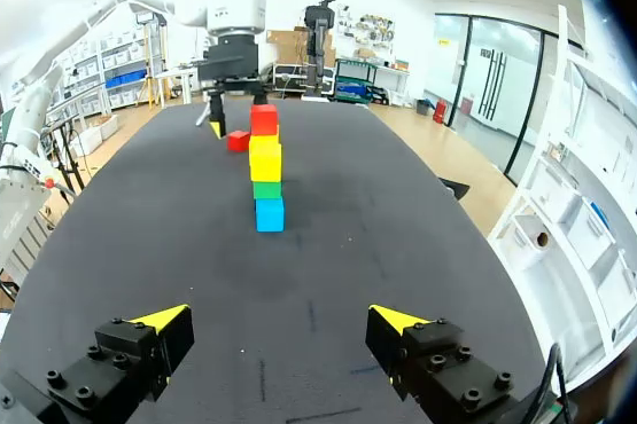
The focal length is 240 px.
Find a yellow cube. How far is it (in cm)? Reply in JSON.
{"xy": [264, 155], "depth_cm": 23.0}
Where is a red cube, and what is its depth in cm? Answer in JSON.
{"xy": [264, 117], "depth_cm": 25.2}
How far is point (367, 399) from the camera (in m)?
0.144
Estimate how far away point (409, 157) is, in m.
0.453
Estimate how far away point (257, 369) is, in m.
0.163
